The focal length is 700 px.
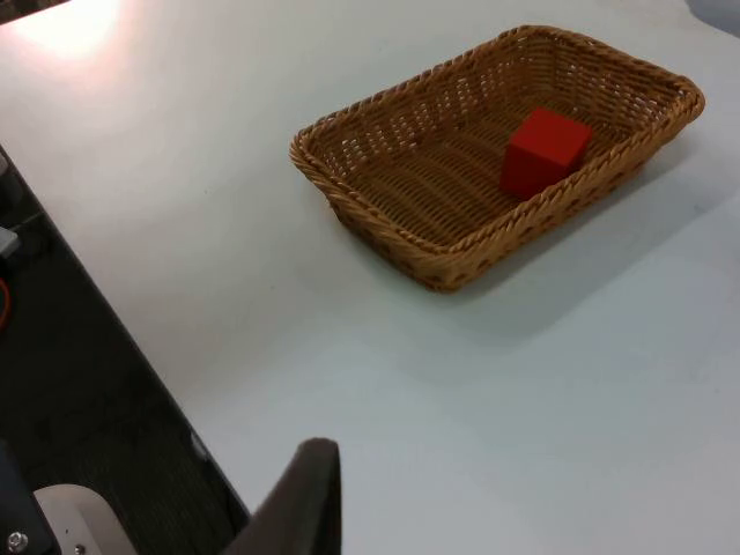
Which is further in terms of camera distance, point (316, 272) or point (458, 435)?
point (316, 272)

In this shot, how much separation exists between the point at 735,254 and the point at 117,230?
480 millimetres

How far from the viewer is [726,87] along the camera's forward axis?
68.5cm

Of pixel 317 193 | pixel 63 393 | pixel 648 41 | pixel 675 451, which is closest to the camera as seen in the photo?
pixel 675 451

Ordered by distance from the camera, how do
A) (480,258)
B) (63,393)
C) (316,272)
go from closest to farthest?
(480,258) → (316,272) → (63,393)

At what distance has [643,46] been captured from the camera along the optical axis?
0.741 metres

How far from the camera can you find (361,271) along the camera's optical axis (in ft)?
1.752

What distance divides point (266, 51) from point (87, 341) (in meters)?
0.913

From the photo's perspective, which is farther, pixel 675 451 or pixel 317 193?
pixel 317 193

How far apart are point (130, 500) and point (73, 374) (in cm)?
32.5

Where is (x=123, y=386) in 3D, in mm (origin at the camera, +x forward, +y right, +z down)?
(1381, -478, 174)

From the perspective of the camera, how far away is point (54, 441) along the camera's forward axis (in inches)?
51.32

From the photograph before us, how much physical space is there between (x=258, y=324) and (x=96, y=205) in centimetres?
20.4

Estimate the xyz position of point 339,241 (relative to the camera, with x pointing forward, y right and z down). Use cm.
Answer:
(55.7, -2.3, -4.5)

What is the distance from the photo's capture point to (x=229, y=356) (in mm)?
482

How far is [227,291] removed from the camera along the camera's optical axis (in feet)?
1.720

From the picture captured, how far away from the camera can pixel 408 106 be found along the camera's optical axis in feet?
1.963

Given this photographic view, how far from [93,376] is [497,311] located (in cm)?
111.1

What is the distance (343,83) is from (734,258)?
1.301 feet

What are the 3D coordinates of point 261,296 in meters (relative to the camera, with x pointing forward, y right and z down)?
(0.519, -0.079, -0.001)

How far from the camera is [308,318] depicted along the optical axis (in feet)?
1.650

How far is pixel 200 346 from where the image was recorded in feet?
1.606

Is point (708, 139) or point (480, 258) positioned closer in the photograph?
point (480, 258)
